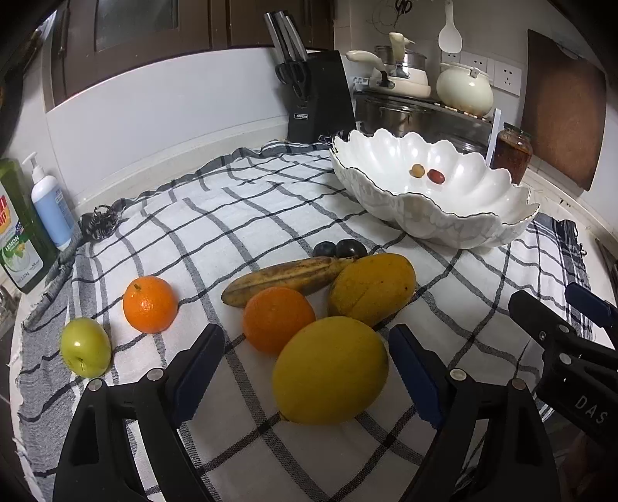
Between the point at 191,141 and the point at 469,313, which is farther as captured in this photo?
the point at 191,141

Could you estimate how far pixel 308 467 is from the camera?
0.096 meters

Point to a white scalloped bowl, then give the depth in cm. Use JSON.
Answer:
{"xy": [460, 216], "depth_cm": 16.0}

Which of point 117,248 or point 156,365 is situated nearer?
point 156,365

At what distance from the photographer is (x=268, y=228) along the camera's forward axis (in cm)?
25.7

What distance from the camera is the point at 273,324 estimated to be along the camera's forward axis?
0.439 ft

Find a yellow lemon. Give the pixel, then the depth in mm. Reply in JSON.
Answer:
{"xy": [330, 371], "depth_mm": 95}

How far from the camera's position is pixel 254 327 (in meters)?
0.136

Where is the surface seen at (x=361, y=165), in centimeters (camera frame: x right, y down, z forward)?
(8.2, -14.2, 32.4)

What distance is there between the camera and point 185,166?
407mm

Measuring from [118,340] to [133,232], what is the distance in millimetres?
180

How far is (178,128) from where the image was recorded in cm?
36.7

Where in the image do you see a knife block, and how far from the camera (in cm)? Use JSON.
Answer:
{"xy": [315, 100], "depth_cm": 41.3}

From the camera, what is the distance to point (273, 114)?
1.609 ft

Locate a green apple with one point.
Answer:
(86, 346)

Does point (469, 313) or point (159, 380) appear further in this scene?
point (469, 313)

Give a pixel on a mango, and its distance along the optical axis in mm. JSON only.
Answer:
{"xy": [373, 288], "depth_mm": 152}

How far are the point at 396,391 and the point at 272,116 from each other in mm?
586

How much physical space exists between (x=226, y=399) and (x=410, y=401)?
0.381 feet

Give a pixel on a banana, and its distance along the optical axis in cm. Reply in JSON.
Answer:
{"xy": [286, 278], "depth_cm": 16.9}

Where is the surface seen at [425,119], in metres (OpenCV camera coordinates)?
(0.316, -0.379, 0.492)

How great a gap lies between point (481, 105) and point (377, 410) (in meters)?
0.652

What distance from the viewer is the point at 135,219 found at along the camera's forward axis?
286 millimetres
